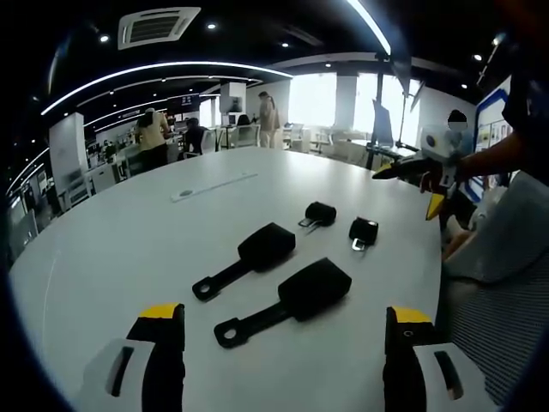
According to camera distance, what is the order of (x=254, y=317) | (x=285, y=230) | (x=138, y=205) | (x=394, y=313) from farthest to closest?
(x=138, y=205) > (x=285, y=230) > (x=254, y=317) > (x=394, y=313)

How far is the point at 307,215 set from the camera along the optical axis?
343mm

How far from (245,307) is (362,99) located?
4575 mm

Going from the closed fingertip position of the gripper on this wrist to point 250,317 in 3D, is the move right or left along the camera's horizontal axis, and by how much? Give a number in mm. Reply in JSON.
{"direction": "left", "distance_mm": 36}

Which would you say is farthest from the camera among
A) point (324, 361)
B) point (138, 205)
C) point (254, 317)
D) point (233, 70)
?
point (233, 70)

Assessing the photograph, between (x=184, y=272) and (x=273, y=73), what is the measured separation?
5.721 m

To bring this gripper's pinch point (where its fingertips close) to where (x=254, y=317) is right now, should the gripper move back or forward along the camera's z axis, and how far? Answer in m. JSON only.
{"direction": "forward", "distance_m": 0.054}

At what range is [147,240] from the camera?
26.2 cm

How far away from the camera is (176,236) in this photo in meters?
0.282

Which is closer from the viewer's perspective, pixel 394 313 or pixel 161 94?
pixel 394 313

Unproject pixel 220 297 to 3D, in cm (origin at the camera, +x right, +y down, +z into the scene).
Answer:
(-7.2, 9.1, 19.2)

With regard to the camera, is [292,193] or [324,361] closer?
[324,361]

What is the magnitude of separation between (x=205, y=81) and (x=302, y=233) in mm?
6414

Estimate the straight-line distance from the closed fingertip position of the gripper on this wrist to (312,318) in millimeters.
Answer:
82

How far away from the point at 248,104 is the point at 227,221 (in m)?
6.344

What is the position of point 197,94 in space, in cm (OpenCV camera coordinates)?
(-306.2, -455.7, 492.4)

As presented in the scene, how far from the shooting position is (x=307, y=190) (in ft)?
1.554

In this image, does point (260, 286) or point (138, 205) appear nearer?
point (260, 286)

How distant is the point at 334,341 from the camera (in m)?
0.150

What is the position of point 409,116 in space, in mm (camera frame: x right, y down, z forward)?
(2662, -2173, 2639)

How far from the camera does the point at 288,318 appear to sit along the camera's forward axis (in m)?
0.175

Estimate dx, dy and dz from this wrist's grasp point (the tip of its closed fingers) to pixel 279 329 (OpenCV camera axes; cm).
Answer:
(-0.6, 5.3, 4.8)

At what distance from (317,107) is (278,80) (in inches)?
65.90

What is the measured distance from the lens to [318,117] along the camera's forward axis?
13.338ft

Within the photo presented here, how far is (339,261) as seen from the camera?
253mm

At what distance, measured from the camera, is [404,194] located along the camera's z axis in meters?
0.504

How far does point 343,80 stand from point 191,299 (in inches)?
192.56
